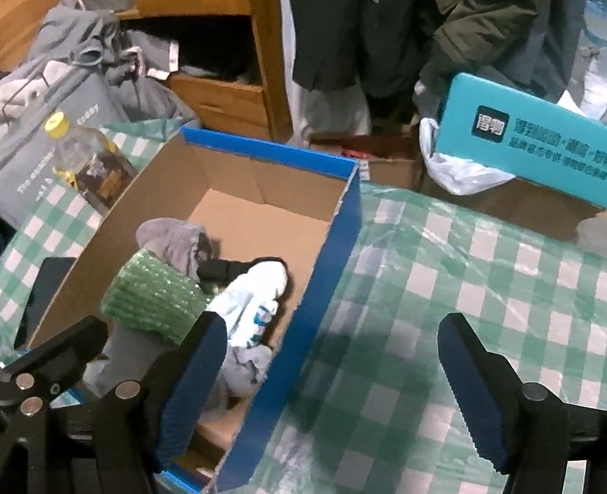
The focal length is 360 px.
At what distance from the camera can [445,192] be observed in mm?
596

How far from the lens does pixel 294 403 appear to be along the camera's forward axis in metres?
0.316

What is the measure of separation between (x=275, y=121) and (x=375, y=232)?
2.078 feet

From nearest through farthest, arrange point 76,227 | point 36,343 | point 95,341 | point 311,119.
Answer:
point 95,341, point 36,343, point 76,227, point 311,119

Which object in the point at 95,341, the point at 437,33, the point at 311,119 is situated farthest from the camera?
the point at 311,119

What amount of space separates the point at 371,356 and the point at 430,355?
0.202 feet

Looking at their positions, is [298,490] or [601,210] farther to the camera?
[601,210]

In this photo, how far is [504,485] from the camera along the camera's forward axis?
25.3 cm

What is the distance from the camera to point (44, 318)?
0.279m

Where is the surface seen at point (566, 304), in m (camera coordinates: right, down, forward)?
(0.304, 0.072, 0.335)

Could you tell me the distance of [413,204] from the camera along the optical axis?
0.409 metres

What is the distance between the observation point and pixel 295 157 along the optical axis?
34.8 centimetres

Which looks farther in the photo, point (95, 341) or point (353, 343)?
point (353, 343)

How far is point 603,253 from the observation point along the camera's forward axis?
730 millimetres

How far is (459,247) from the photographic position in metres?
0.384

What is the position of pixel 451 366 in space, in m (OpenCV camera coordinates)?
(0.044, 0.037, 0.099)

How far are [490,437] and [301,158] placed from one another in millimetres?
311

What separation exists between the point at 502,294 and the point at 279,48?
2.372 feet

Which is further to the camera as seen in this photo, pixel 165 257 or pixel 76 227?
pixel 76 227

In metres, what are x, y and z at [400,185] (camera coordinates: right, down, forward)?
(0.216, -0.136, 0.778)

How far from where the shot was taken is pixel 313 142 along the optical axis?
0.868 metres

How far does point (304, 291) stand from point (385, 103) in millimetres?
766

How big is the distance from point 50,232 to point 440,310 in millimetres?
580
